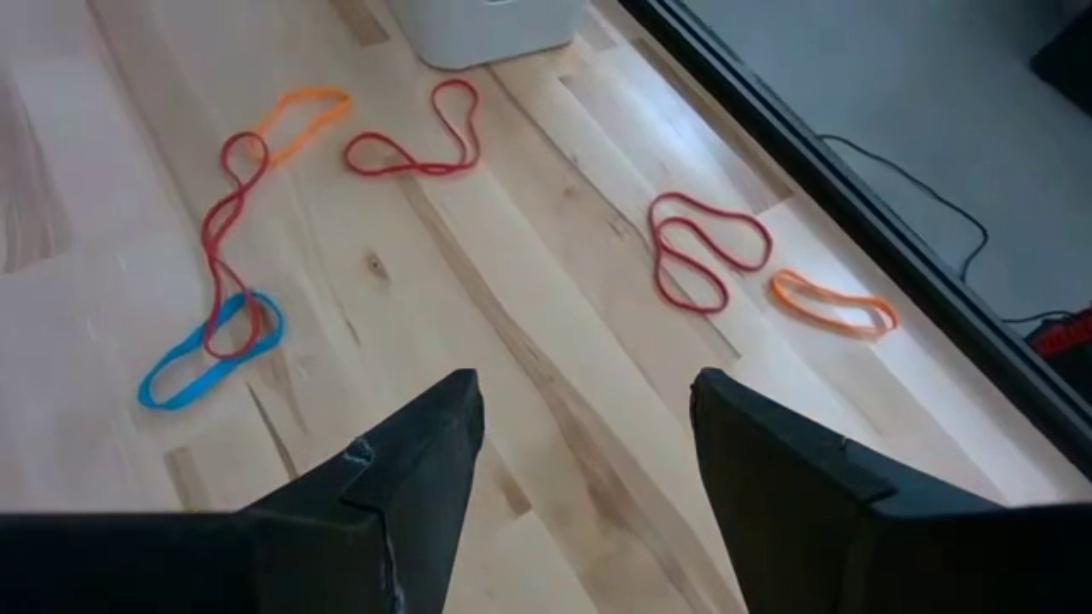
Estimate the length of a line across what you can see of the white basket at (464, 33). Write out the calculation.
True size ≈ 11.9 cm
Opposite edges: (406, 34), (574, 34)
Size in pixels = 574 - 406 = 168 px
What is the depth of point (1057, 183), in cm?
170.8
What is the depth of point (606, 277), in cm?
32.7
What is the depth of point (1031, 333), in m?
1.386
